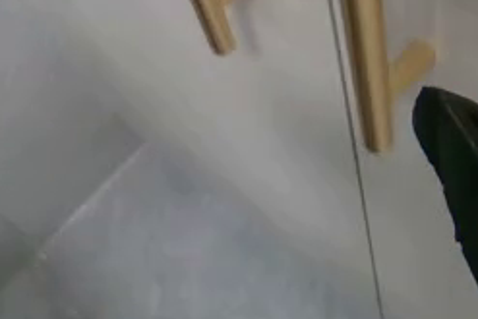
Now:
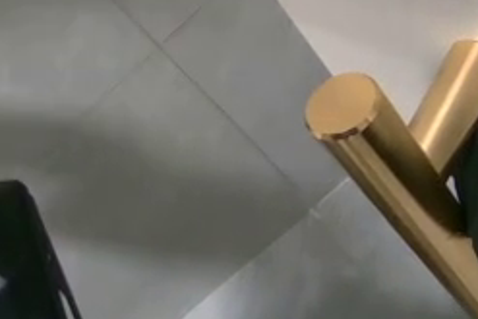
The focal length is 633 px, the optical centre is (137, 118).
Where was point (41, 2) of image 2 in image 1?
out of view
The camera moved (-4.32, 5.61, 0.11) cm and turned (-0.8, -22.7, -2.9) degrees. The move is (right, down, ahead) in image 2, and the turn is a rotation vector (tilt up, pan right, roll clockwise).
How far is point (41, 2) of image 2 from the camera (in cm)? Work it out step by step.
Same point in image 1: out of view, so can't triangulate
Estimated depth ≈ 61.6 cm
